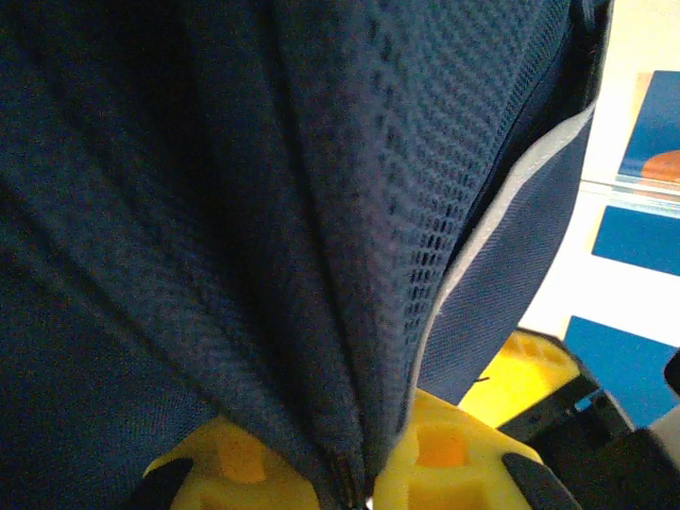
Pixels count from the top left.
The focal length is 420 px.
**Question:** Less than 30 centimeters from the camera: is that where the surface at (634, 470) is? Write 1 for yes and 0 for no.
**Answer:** 1

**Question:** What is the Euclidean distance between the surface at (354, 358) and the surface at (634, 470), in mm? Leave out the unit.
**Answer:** 172

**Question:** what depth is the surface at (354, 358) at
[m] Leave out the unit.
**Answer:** 0.060

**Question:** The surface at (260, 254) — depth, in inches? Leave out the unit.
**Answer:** 2.2

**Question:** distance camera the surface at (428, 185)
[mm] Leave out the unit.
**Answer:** 63

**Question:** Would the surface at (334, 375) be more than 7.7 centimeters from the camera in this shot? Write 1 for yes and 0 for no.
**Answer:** 0

